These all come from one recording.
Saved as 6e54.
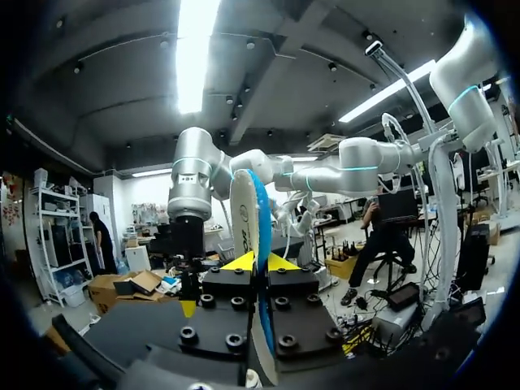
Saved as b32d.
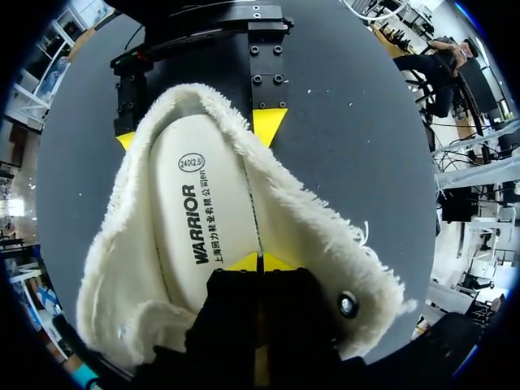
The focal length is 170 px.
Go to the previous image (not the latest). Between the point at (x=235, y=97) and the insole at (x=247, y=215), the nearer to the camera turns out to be the insole at (x=247, y=215).
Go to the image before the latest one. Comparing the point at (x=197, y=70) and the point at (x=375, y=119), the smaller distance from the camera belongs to the point at (x=197, y=70).
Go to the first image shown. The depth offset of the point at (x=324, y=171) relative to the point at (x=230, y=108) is -2.9 m.
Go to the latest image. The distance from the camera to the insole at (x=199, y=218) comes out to 0.1 m.
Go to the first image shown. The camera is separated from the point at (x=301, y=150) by 5.3 m.
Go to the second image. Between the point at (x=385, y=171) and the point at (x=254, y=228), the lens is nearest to the point at (x=254, y=228).
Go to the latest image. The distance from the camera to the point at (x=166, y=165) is 0.1 m.
